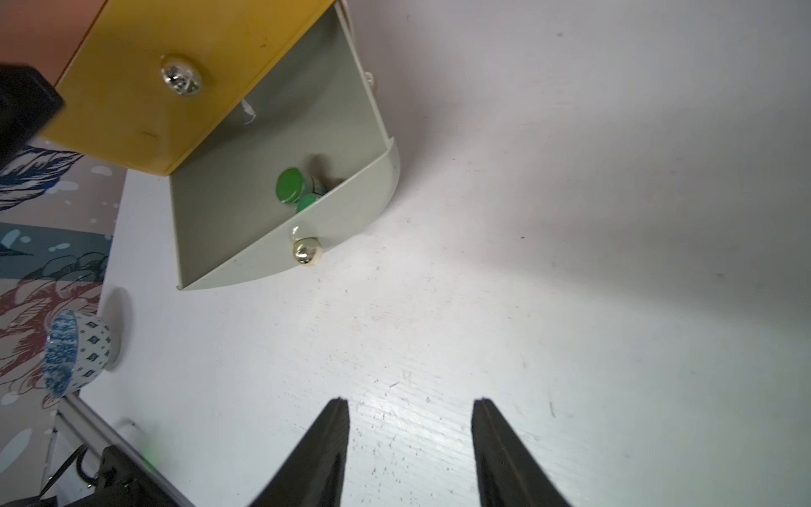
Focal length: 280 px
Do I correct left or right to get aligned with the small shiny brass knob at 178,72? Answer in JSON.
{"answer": "left"}
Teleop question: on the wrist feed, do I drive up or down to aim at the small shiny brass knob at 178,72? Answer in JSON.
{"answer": "up"}
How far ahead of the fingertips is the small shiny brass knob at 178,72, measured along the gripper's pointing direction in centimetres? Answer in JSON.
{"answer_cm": 15}
